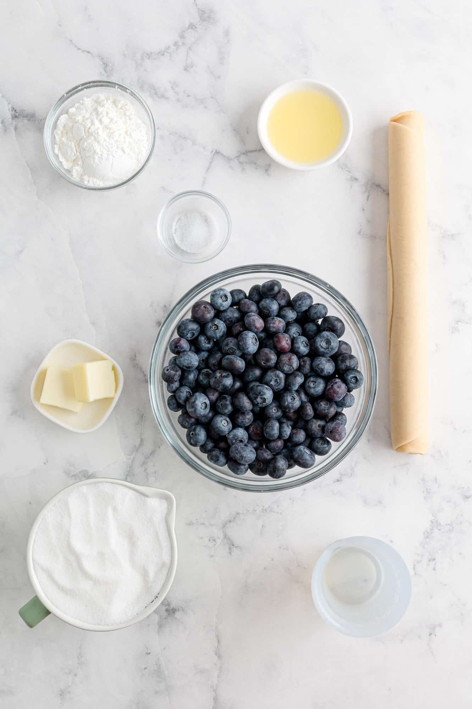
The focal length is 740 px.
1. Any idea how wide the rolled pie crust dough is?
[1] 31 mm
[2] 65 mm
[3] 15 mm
[1]
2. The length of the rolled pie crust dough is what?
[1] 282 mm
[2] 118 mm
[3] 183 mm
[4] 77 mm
[1]
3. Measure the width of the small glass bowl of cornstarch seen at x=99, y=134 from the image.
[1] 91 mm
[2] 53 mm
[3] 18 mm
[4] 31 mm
[1]
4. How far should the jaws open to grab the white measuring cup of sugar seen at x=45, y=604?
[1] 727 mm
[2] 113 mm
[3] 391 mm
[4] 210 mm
[2]
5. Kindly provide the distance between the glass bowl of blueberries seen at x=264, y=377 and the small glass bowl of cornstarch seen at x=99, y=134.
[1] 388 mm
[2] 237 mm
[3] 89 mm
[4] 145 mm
[2]
